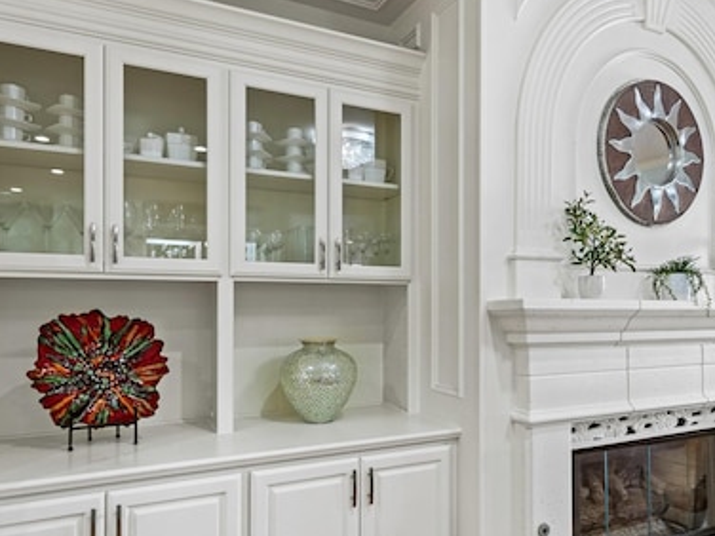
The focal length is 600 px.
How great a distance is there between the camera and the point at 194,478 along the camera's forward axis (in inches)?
79.5

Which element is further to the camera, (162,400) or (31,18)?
(162,400)

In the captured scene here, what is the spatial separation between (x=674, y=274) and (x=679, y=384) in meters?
0.51

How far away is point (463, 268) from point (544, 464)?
852 millimetres

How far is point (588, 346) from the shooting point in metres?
2.42

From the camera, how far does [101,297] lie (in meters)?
2.52

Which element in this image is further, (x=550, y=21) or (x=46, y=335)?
(x=550, y=21)

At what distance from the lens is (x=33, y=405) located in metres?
2.39

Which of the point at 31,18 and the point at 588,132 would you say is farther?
the point at 588,132

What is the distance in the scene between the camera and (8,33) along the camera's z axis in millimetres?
2109

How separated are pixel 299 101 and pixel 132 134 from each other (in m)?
0.67

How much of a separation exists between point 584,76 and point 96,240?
2143mm

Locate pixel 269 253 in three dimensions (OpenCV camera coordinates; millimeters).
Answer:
(-353, -55, 2455)

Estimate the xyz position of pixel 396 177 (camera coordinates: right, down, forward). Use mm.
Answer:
(183, -407, 2714)

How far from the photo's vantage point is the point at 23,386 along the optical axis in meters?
2.38

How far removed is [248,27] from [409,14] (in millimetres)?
900

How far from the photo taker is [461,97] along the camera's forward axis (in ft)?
8.07

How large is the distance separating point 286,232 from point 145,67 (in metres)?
0.80

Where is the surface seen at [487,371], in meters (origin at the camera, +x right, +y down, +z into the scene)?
(0.52, 0.41, 2.32)

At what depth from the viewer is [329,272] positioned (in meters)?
2.52

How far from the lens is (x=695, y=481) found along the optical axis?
112 inches
